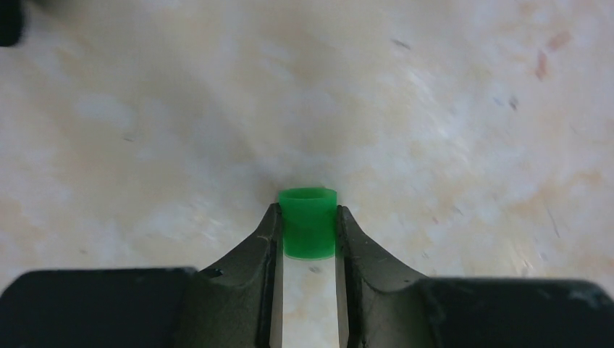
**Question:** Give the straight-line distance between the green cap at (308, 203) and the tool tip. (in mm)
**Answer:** 14mm

